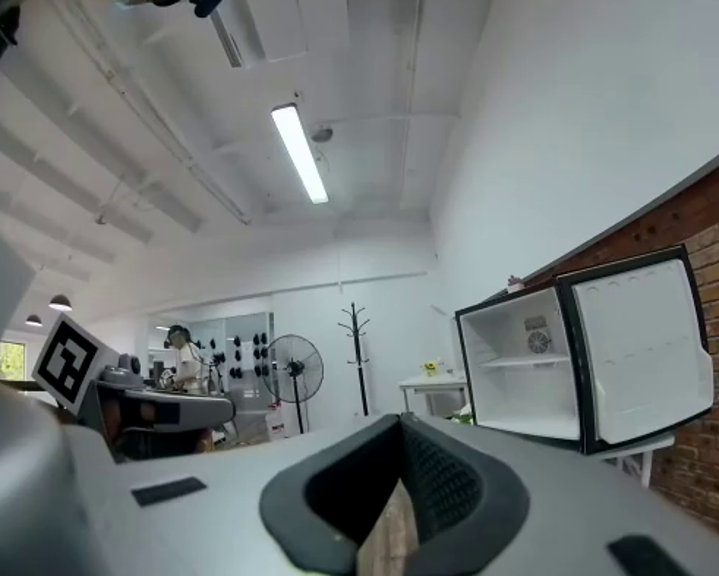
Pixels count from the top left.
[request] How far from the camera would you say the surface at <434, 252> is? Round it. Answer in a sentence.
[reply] Relative to the camera, the surface at <434, 252> sits at a depth of 313 cm.
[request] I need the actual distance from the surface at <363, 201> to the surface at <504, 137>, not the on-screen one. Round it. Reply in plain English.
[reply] Straight-line distance, the surface at <363, 201> to the surface at <504, 137>: 218 cm.
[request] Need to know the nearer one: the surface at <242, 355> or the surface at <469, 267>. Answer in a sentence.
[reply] For the surface at <242, 355> versus the surface at <469, 267>, closer to the camera is the surface at <469, 267>.
